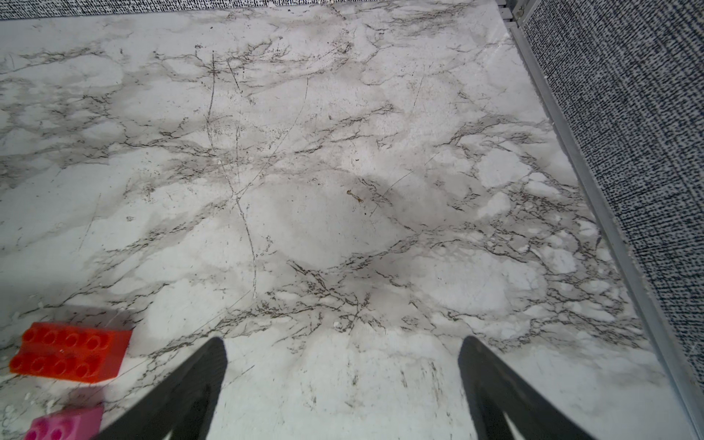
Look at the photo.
**Question:** Relative to my fingertips, how far to the side is the long red lego brick at column 62, row 352 (mm)? A rough figure will do. Answer in a sentence.
**Answer:** For the fingers to line up with the long red lego brick at column 62, row 352, the hand should shift 207 mm left.

**Question:** The pink brick at column 72, row 424 - right of the hand or not?
**Answer:** Nope.

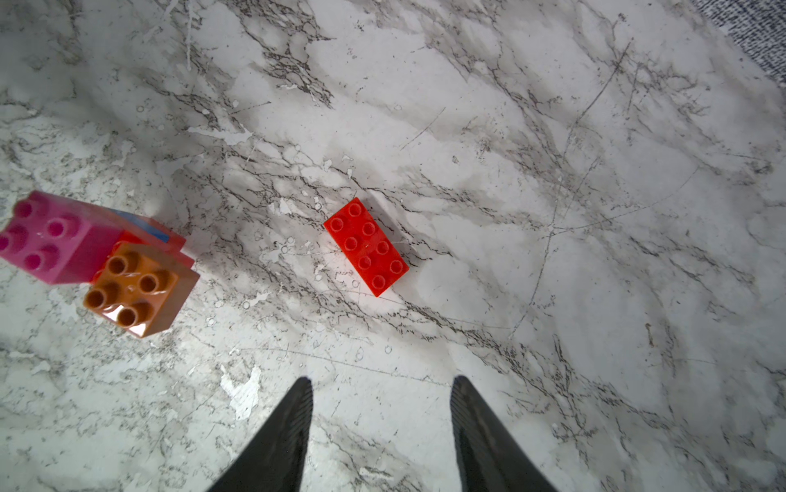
**Question:** Relative to my fingertips, how far to the side is the orange lego brick at column 143, row 285 (mm)? A rough figure will do. Answer in a sentence.
**Answer:** For the fingers to line up with the orange lego brick at column 143, row 285, the hand should shift 120 mm left.

**Question:** The pink brick at column 58, row 240 - right of the hand or not?
**Answer:** Nope.

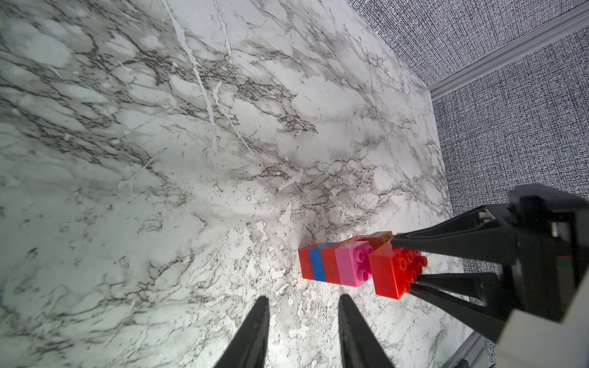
**Question:** Relative to my fingertips, how far to the side is the pink brick (mm)? A rough figure will do. Answer in a sentence.
**Answer:** For the fingers to line up with the pink brick, the hand should shift 45 mm right.

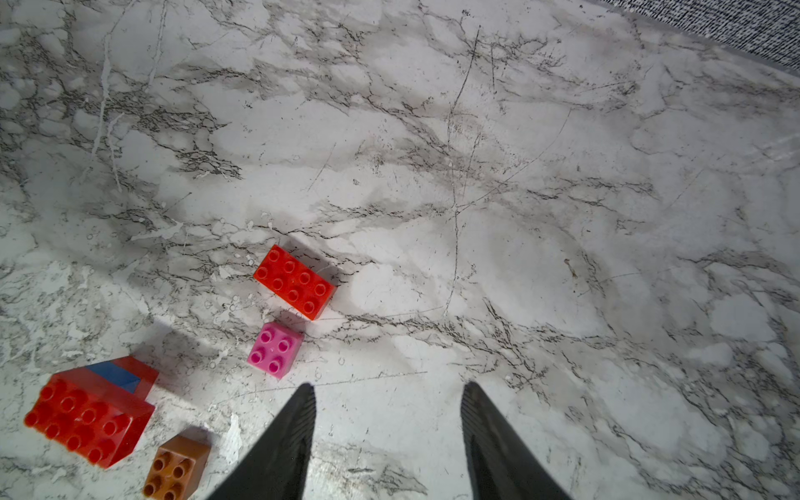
**Question:** Relative to my fingertips, how far to the side is the pink lego brick (mm)? A rough figure will do. Answer in a sentence.
**Answer:** For the fingers to line up with the pink lego brick, the hand should shift 95 mm left.

